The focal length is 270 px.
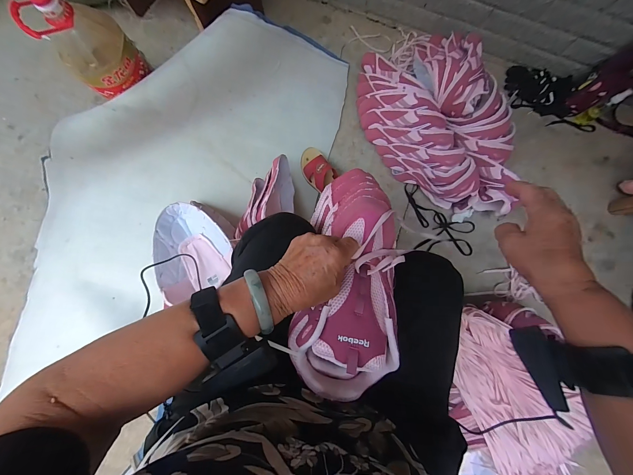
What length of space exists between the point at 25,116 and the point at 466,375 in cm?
146.8

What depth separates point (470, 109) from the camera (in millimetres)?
696

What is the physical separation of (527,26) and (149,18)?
45.19 inches

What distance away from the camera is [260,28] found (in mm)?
696

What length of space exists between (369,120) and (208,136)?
1.584 feet

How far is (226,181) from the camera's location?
2.761 feet

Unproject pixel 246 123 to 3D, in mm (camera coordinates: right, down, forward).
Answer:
(-215, -353, 827)

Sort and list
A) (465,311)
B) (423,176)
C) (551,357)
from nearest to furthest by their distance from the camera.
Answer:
(551,357) < (465,311) < (423,176)

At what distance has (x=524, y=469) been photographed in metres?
0.569

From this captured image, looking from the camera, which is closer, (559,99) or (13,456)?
(13,456)

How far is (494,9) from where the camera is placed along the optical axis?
729 millimetres

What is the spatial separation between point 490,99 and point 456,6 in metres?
0.315

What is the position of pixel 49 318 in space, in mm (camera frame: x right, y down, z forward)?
(-748, 228, 749)

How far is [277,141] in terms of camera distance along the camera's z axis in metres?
0.848

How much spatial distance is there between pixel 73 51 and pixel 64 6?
78mm

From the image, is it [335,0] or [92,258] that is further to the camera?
[335,0]

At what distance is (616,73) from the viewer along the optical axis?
0.705 meters

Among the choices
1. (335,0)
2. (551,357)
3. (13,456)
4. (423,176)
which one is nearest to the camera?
(13,456)

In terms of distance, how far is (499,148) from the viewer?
719 millimetres

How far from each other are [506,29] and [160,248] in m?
1.081

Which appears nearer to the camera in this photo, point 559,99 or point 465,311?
point 465,311

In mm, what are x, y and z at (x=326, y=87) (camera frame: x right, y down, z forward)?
(33, -475, 846)

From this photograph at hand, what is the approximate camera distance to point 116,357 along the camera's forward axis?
0.677 feet
